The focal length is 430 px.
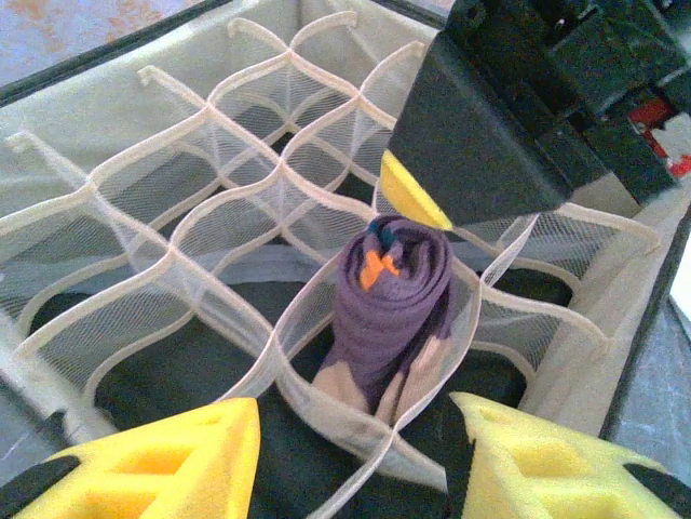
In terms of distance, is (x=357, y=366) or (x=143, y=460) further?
(x=357, y=366)

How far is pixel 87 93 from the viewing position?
0.246 m

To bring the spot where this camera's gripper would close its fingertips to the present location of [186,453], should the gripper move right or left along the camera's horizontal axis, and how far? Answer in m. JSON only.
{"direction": "left", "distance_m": 0.027}

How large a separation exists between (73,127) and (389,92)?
204 mm

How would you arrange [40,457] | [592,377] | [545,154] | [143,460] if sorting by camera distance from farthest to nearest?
[40,457] > [592,377] > [545,154] > [143,460]

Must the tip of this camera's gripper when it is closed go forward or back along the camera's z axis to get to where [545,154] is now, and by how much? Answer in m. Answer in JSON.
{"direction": "forward", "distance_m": 0.018}

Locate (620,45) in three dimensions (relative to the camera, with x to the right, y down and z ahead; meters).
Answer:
(0.055, -0.042, 0.083)

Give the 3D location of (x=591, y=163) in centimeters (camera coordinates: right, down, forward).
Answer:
(6.2, -2.4, 10.5)

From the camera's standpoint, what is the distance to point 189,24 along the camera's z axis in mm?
286

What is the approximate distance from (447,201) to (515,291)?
0.581 feet

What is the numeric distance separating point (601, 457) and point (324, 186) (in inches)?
10.41

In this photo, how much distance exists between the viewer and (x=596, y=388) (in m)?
0.171

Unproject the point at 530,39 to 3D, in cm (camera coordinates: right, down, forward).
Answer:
(4.6, -5.4, 10.2)

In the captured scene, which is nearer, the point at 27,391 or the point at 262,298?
the point at 27,391

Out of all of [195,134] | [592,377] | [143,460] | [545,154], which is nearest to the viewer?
[143,460]

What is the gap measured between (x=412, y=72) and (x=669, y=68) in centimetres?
24.3

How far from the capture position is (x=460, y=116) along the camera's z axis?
0.118 m

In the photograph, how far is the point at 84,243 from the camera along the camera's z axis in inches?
10.99

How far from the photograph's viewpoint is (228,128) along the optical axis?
255 millimetres

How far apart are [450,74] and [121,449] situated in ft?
0.374

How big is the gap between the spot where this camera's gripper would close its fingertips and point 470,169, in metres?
0.079

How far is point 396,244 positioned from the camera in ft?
0.581

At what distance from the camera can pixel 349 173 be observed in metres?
0.331

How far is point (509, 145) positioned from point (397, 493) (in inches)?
7.42

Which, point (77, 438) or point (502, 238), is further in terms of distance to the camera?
point (502, 238)

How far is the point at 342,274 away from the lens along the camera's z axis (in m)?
0.187

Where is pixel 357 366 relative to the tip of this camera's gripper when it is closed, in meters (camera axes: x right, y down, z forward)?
(0.007, 0.015, 0.107)
